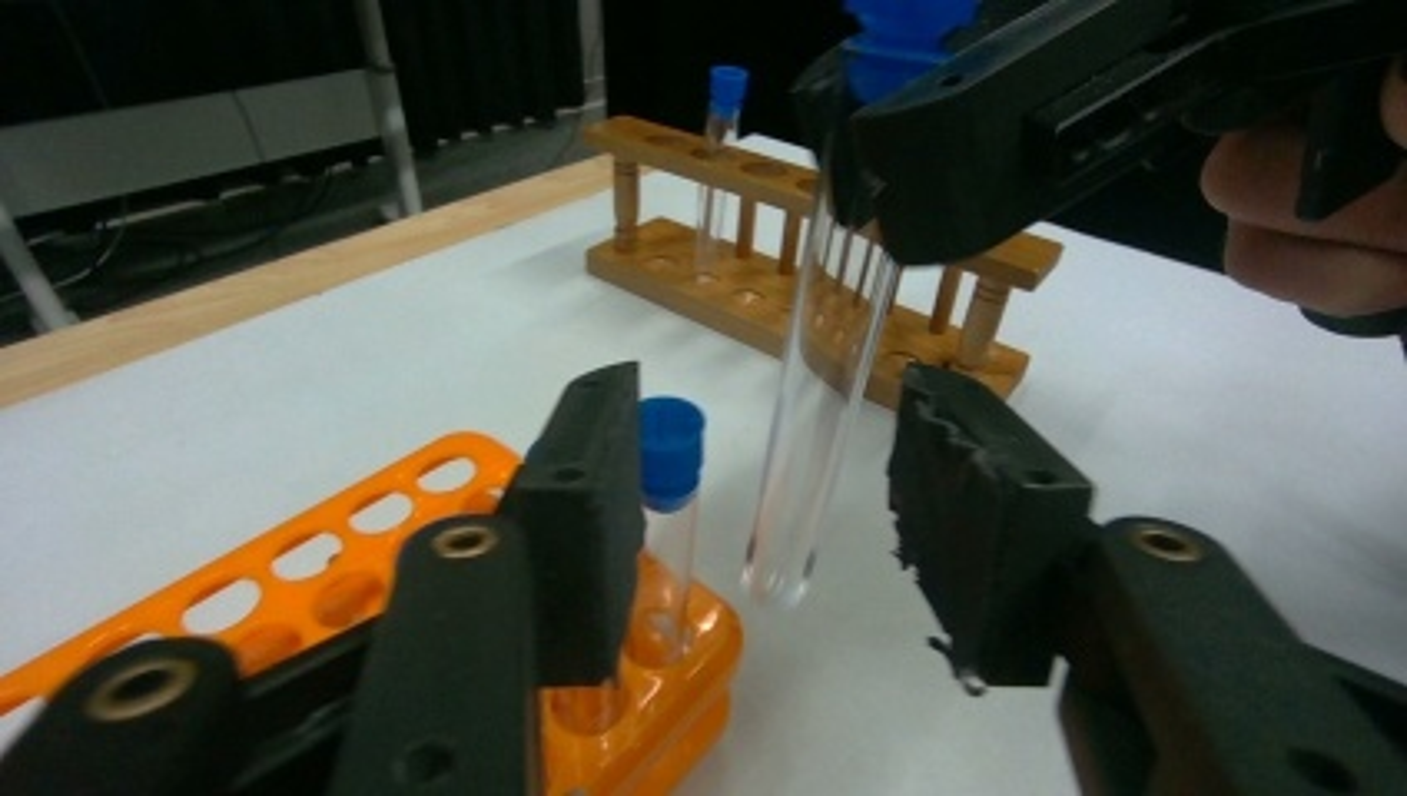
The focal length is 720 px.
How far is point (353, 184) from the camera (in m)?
2.051
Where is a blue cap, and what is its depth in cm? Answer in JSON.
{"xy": [671, 419], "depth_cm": 14.0}
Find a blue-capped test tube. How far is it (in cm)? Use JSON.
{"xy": [725, 74], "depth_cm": 32.8}
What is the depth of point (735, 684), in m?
0.225
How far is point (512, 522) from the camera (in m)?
0.076
